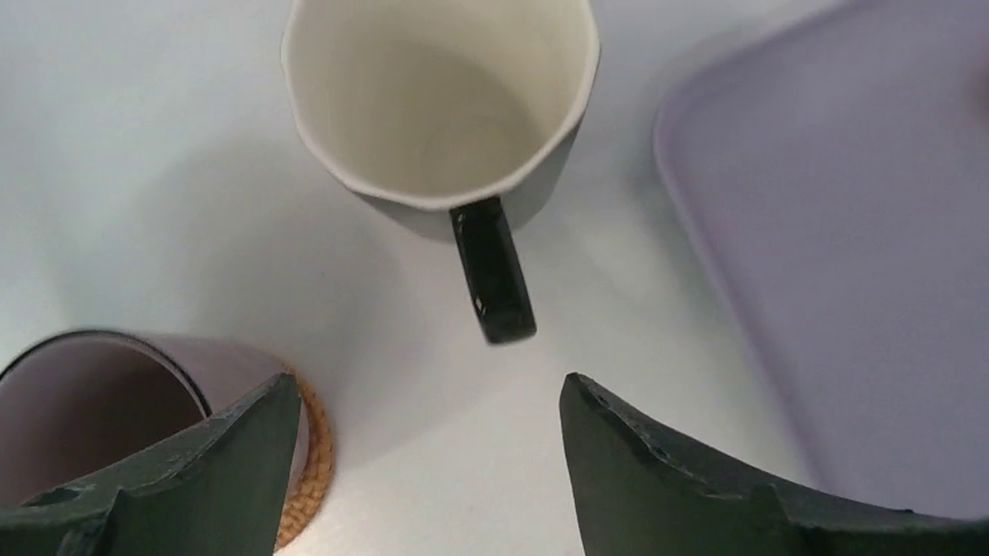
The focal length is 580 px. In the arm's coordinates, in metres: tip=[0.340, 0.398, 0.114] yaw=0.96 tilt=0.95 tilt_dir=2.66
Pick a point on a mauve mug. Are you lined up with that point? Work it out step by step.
Mauve mug: at (100, 392)
Where the gripper would land if it went straight down: (474, 370)
Offset right in the image ≈ -0.139 m
Offset up in the image ≈ -0.008 m
Image right, in the arm's axes = (cos(yaw), sin(yaw)) = (cos(0.96), sin(0.96)) = (0.574, 0.819)
Image up, in the arm's axes = (-sin(yaw), cos(yaw)) = (-0.819, 0.574)
Move = offset right × image right + offset up × image up = -0.139 × (0.574, 0.819) + (-0.008) × (-0.819, 0.574) = (-0.073, -0.118) m
Goal = tip + move = (0.340, 0.398) + (-0.073, -0.118) = (0.267, 0.280) m
Length of the move = √((-0.073)² + (-0.118)²) = 0.139 m
Lined up (within 0.02 m)? 0.139 ≥ 0.02, so no
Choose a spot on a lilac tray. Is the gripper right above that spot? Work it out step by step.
Lilac tray: at (825, 136)
Where the gripper would land if it went straight down: (474, 370)
Offset right in the image ≈ 0.144 m
Offset up in the image ≈ 0.095 m
Image right, in the arm's axes = (cos(yaw), sin(yaw)) = (cos(0.96), sin(0.96)) = (0.574, 0.819)
Image up, in the arm's axes = (-sin(yaw), cos(yaw)) = (-0.819, 0.574)
Move = offset right × image right + offset up × image up = 0.144 × (0.574, 0.819) + 0.095 × (-0.819, 0.574) = (0.005, 0.172) m
Goal = tip + move = (0.340, 0.398) + (0.005, 0.172) = (0.345, 0.570) m
Length of the move = √(0.005² + 0.172²) = 0.172 m
Lined up (within 0.02 m)? 0.172 ≥ 0.02, so no
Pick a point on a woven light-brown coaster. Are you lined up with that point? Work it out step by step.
Woven light-brown coaster: at (308, 496)
Where the gripper would land if it went straight down: (474, 370)
Offset right in the image ≈ -0.075 m
Offset up in the image ≈ -0.057 m
Image right, in the arm's axes = (cos(yaw), sin(yaw)) = (cos(0.96), sin(0.96)) = (0.574, 0.819)
Image up, in the arm's axes = (-sin(yaw), cos(yaw)) = (-0.819, 0.574)
Move = offset right × image right + offset up × image up = -0.075 × (0.574, 0.819) + (-0.057) × (-0.819, 0.574) = (0.004, -0.094) m
Goal = tip + move = (0.340, 0.398) + (0.004, -0.094) = (0.344, 0.304) m
Length of the move = √(0.004² + (-0.094)²) = 0.094 m
Lined up (within 0.02 m)? 0.094 ≥ 0.02, so no
